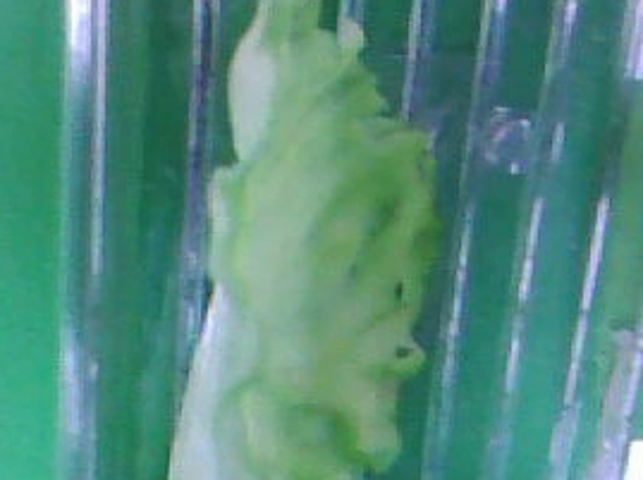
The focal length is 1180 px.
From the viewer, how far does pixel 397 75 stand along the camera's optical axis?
184 millimetres

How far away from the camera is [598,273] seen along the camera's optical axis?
0.200 metres

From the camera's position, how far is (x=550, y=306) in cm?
20.1

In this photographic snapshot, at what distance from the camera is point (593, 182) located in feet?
0.639

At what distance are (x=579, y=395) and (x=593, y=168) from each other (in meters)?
0.041

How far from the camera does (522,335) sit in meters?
0.201

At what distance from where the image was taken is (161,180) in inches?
7.23

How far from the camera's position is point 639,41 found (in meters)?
0.188

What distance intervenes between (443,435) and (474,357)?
0.015 m

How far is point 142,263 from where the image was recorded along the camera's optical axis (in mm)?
188

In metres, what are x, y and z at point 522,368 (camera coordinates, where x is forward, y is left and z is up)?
(0.204, -0.034, -0.022)

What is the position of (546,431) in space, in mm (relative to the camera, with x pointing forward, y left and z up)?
(208, -39, -33)

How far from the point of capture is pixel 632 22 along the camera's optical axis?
0.187m

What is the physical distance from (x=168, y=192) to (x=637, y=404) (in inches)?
3.56

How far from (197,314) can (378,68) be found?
0.049 m

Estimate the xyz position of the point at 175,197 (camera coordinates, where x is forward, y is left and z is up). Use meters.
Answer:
(0.185, 0.023, 0.007)

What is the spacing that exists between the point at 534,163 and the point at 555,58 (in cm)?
1.7
